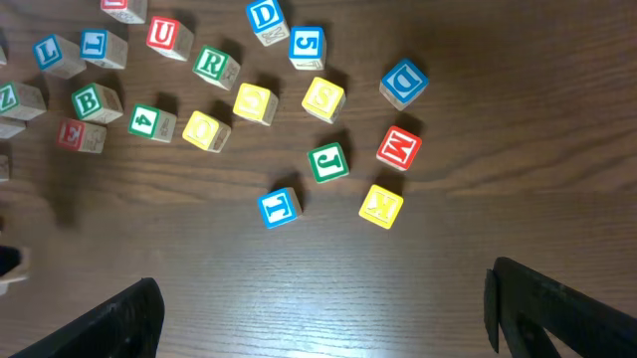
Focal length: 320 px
If objects are stored in an array ordered by image column, with index 0 at the left, which gets index 0: the yellow block at <383, 203> or the blue-lettered cube at <280, 207>?
the blue-lettered cube
In the camera view, does sliding the yellow block at <383, 203> away from the green-R wooden cube at <217, 69> mean moving it left or right?
right
